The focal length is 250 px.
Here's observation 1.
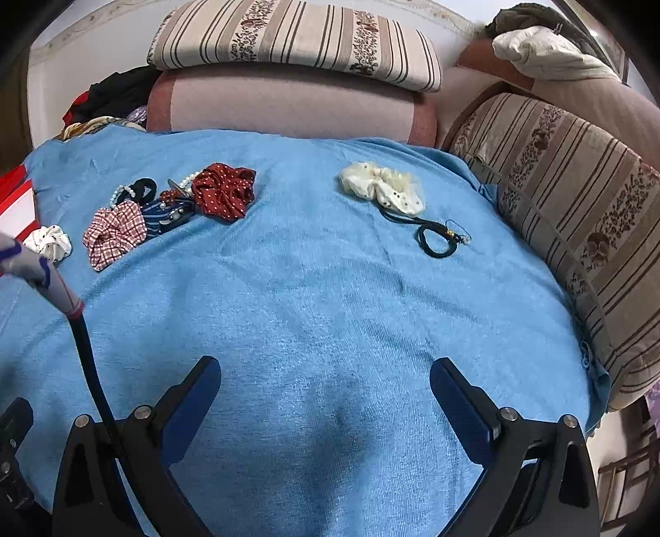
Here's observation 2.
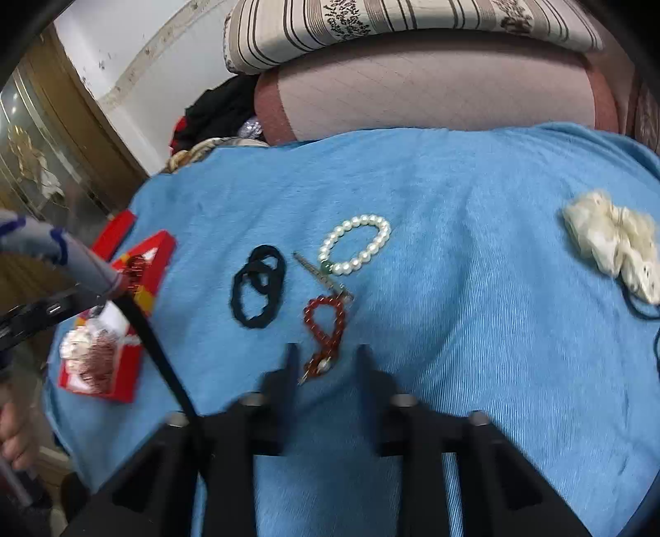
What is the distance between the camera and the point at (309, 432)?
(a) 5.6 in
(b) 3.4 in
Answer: (a) 5.6 in
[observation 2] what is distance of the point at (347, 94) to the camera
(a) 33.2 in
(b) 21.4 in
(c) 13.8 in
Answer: (c) 13.8 in
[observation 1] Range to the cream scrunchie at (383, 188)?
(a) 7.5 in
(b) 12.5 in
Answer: (b) 12.5 in
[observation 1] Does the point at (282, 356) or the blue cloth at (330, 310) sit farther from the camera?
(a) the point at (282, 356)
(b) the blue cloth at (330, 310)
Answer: (b) the blue cloth at (330, 310)
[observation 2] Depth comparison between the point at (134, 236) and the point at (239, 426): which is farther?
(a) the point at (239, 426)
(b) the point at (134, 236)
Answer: (b) the point at (134, 236)
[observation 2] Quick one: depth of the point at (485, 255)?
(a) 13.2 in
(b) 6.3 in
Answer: (b) 6.3 in
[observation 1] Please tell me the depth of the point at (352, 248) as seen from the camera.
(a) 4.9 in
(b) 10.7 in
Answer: (b) 10.7 in
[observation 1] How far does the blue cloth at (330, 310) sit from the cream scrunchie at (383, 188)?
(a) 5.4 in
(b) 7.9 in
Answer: (b) 7.9 in
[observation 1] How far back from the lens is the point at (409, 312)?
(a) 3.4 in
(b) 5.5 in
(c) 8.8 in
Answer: (c) 8.8 in
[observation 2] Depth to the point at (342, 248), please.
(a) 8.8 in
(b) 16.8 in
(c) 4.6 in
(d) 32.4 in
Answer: (a) 8.8 in
